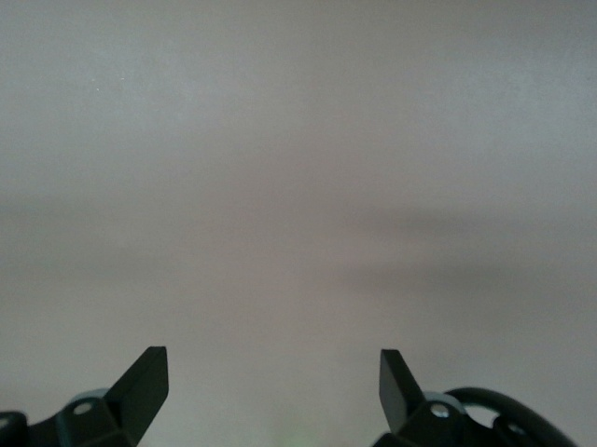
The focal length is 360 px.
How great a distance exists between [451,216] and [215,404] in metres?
0.50

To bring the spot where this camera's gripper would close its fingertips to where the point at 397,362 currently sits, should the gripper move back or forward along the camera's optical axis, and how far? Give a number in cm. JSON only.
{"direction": "back", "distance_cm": 3.1}

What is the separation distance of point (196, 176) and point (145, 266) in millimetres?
166

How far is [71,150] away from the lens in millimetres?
518

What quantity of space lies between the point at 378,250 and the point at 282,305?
0.571ft

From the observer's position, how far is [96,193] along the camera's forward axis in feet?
1.75

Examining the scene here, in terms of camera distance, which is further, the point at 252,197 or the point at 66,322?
the point at 66,322

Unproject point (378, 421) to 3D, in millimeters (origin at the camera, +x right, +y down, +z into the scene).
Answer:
(134, 342, 623)

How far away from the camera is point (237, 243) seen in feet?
1.80

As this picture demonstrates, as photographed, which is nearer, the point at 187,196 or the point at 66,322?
the point at 187,196

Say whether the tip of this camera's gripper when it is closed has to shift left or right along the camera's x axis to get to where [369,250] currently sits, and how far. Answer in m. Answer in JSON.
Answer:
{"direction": "right", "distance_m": 0.116}

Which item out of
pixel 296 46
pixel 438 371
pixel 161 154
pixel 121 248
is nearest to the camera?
pixel 296 46

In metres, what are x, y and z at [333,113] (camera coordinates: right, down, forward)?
(0.045, -0.156, 0.502)

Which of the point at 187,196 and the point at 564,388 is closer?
the point at 187,196

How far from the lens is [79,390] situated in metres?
0.61

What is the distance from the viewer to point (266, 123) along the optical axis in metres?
0.51

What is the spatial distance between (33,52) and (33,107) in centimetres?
7.2

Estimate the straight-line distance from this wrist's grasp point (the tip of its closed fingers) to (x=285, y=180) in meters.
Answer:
0.38

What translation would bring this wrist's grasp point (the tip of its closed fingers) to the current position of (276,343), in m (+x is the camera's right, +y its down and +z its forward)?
(-0.029, 0.133, 0.425)

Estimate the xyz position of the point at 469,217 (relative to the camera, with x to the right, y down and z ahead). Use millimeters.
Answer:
(251, -11, 536)

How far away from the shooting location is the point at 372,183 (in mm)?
525

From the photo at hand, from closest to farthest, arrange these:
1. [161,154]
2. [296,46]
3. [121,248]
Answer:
[296,46] < [161,154] < [121,248]

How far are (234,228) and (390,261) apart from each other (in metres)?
0.24

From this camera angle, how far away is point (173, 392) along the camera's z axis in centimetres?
61.4

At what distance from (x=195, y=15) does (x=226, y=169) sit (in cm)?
20.6

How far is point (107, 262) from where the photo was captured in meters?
0.56

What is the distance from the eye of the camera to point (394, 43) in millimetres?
480
